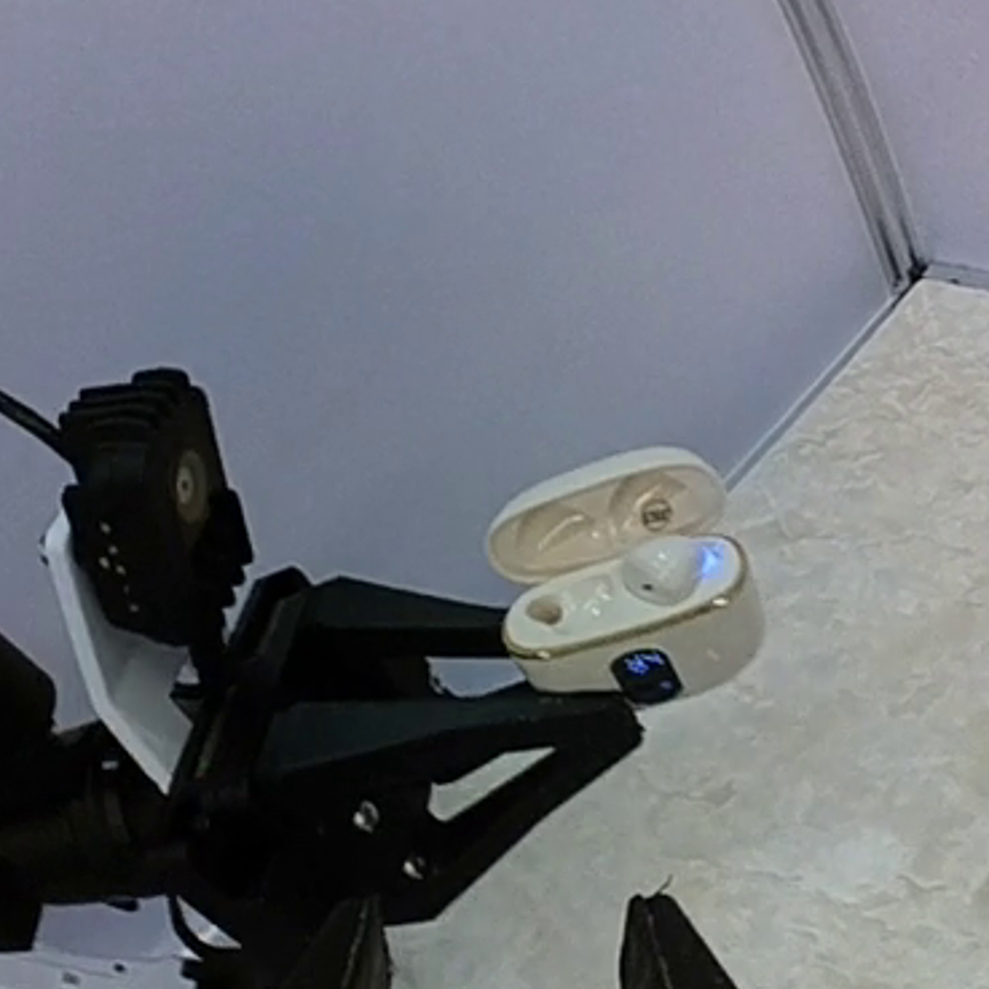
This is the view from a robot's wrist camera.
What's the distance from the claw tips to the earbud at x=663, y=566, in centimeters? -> 9.4 centimeters.
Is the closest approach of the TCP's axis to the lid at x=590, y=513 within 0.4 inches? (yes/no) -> No.
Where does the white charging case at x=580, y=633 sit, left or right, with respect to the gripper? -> Right.
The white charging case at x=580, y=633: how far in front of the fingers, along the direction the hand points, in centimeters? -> 8.8 centimeters.
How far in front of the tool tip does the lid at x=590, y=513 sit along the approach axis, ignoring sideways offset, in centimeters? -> 10.8 centimeters.
